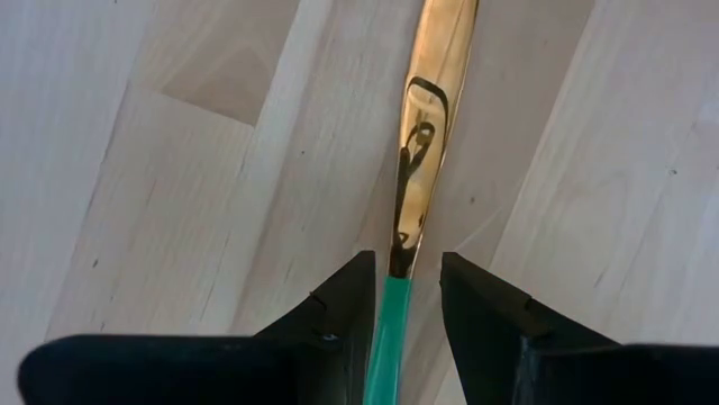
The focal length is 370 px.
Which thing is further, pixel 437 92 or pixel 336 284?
pixel 437 92

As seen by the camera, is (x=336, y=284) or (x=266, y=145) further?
(x=266, y=145)

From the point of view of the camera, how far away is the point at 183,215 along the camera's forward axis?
13.5cm

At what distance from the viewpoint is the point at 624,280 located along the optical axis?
13.1 centimetres

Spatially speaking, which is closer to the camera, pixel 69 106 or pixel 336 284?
pixel 336 284

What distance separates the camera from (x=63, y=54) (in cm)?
13.3

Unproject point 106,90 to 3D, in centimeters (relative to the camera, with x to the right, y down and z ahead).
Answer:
(-9.5, -4.3, 13.3)

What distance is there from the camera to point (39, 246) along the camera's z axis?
137 mm

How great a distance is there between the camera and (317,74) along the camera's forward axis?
0.131m

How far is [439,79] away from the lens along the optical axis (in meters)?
0.125

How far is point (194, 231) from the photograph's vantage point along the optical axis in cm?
13.5

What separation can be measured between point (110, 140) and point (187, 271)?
57 mm

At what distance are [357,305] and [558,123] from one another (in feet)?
0.339

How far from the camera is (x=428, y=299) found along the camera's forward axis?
13.4 centimetres

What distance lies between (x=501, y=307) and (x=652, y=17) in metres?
0.128

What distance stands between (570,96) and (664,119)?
34 millimetres

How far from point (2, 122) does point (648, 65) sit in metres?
0.236

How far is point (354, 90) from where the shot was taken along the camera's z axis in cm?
13.1

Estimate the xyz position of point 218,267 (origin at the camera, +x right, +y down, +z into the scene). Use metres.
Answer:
(-0.054, 0.023, 0.136)

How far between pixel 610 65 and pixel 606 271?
0.241ft

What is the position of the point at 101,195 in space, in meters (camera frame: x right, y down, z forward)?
(-0.098, -0.004, 0.136)
